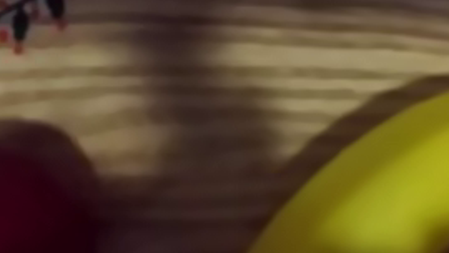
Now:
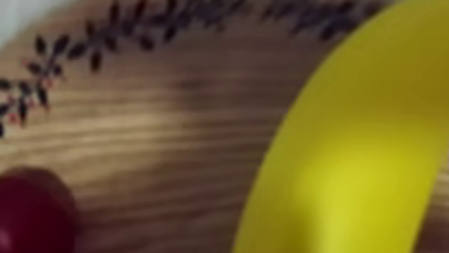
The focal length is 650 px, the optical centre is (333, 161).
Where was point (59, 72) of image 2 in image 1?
out of view
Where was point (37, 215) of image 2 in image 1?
[35, 218]
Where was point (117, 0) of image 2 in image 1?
out of view
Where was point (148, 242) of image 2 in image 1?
out of view
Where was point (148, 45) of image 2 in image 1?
out of view
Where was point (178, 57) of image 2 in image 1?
out of view
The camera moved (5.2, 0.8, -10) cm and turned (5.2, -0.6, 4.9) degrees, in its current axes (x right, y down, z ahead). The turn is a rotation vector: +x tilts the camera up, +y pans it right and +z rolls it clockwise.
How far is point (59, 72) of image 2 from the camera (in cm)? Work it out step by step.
Match in image 1: out of view, so can't triangulate
Depth by eye ≈ 24.6 cm
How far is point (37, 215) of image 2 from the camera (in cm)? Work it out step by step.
Match in image 1: (35, 218)
Lens distortion: too large to triangulate
Depth by eye ≈ 22.0 cm
